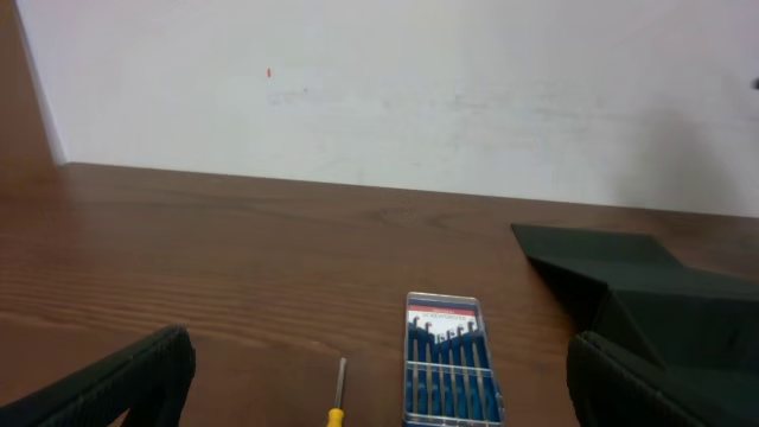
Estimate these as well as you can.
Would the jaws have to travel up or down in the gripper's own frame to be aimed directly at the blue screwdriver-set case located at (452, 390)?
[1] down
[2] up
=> [1] down
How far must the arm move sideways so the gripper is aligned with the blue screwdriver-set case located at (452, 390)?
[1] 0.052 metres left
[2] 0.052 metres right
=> [2] 0.052 metres right
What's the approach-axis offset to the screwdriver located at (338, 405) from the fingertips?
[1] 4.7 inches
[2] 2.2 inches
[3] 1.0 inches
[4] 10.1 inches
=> [1] 4.7 inches
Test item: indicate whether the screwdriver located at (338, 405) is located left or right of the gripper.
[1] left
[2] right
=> [1] left
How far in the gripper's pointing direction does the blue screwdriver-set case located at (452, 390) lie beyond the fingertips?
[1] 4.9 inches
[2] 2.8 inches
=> [1] 4.9 inches
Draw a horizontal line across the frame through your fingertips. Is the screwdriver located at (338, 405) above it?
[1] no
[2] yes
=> [1] no
